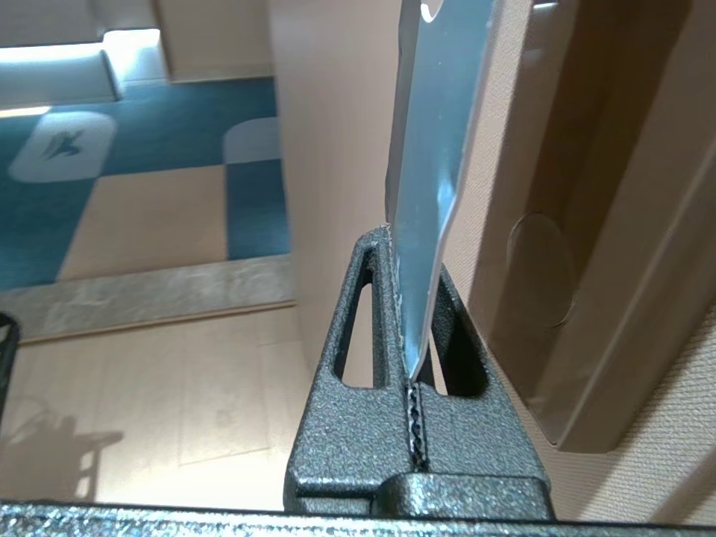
1. What's the depth of pixel (x=305, y=161) in this frame? Round it. Reply in plain English.
The camera is separated from pixel (x=305, y=161) by 29 inches.
2. What's the camera depth reading for pixel (x=649, y=171)? Round it. Reply in plain English.
The camera sees pixel (x=649, y=171) at a depth of 4 inches.
3. I need to know which is nearer the camera, pixel (x=104, y=157) or pixel (x=671, y=470). Reply in plain English.
Of pixel (x=671, y=470) and pixel (x=104, y=157), the one nearer the lens is pixel (x=671, y=470).
